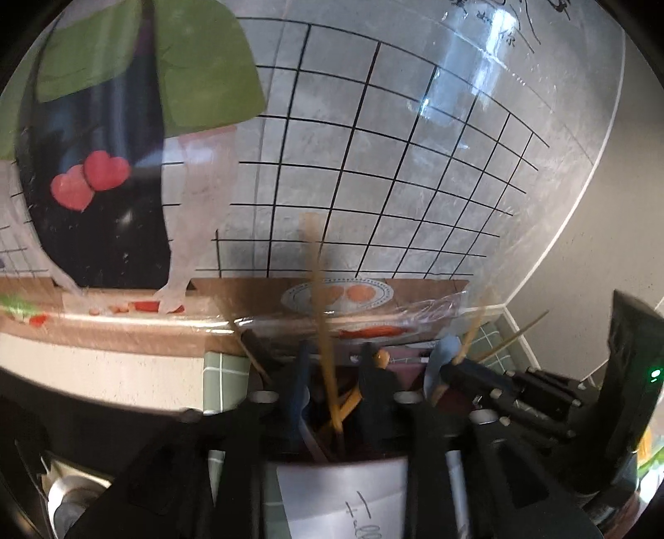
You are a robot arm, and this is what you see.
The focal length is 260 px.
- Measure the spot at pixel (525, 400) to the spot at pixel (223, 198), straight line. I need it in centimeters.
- approx. 25.9 cm
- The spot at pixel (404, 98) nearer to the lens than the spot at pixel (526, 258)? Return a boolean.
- true
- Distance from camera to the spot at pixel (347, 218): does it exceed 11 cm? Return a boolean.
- true
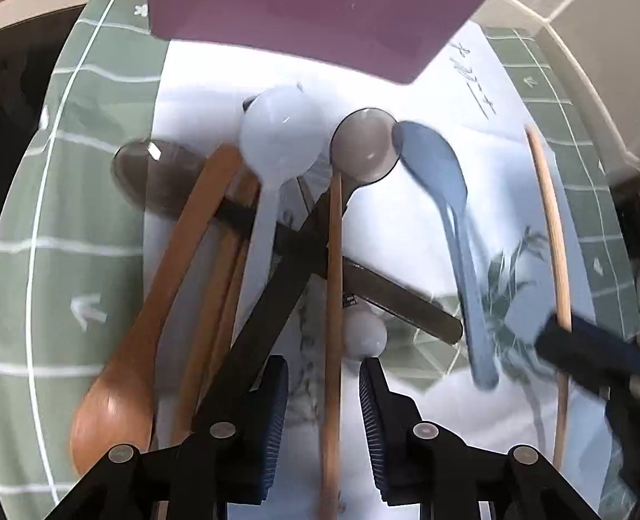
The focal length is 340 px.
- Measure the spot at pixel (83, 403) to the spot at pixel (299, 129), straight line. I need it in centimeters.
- approx. 13.8 cm
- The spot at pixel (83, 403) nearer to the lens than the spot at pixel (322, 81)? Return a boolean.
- true
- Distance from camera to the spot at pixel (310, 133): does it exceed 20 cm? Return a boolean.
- false
